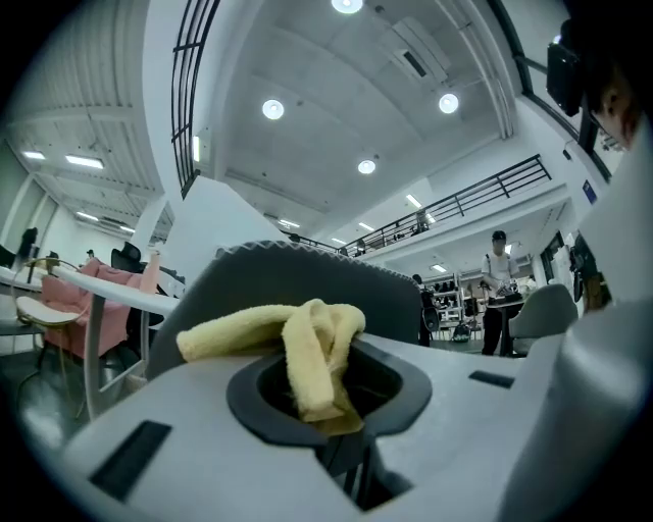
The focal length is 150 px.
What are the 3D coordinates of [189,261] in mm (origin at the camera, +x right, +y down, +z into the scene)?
(-2763, 53, 2532)

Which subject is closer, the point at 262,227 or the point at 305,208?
the point at 262,227

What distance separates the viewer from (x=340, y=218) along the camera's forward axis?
8.295 meters

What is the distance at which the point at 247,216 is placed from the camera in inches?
141.43

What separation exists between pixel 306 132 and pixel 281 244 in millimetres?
6108

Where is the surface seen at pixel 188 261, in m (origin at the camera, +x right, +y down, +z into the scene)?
(-2.780, 0.053, 2.519)

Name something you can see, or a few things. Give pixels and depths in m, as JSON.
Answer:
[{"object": "cloth", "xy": [312, 343], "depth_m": 0.079}]

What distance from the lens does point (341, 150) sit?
500.9 centimetres

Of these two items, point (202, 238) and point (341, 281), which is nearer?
point (341, 281)

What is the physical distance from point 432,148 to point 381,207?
354.6 centimetres

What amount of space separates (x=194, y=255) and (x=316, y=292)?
12.047 feet

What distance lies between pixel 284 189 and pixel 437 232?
6568mm

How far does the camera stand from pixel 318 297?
133mm

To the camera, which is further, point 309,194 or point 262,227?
point 309,194

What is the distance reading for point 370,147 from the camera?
15.530 feet

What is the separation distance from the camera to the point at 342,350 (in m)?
0.082

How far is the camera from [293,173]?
240.80 inches

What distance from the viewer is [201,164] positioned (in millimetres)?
4650
